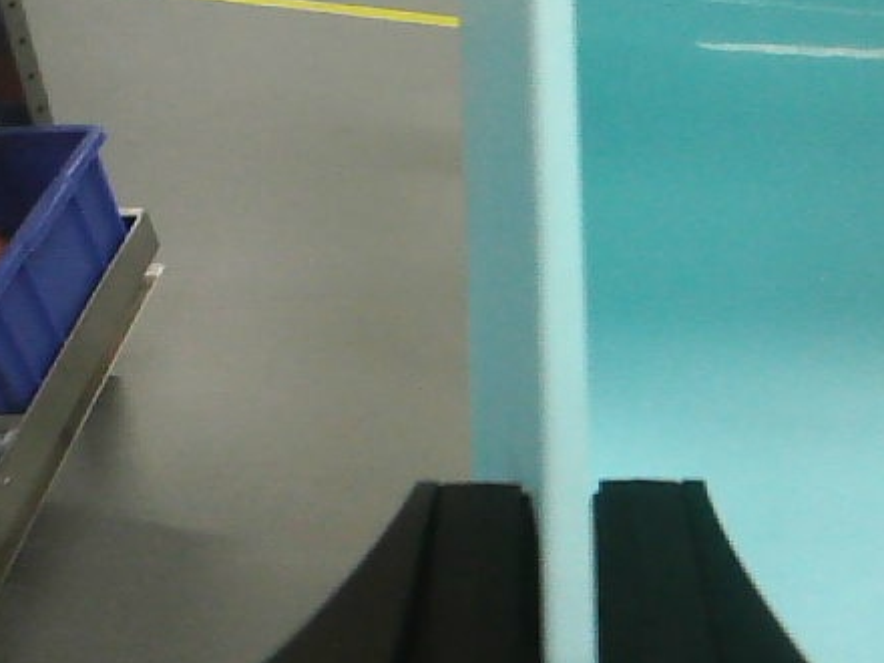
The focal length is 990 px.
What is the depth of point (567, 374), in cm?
11.0
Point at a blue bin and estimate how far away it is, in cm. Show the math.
Position in the image: (33, 183)
Opposite edges: (24, 129), (24, 408)
Size in the image = 408 - 129 = 279 px
Actual size ≈ 37.1 cm
Depth = focal length * actual size / size in the image = 990 * 37.1 / 279 = 131.6 cm
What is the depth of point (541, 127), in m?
0.12
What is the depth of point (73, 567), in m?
1.31
